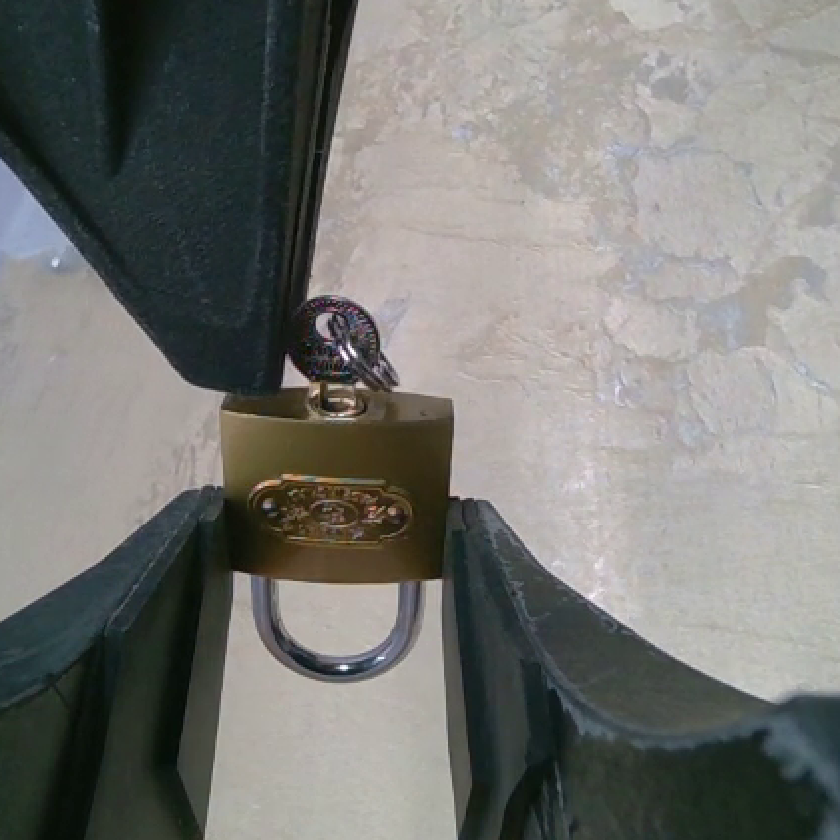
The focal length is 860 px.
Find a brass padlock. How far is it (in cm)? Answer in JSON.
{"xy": [339, 450], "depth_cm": 13.1}
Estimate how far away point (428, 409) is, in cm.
13.5
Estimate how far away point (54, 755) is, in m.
0.06
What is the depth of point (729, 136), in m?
0.35
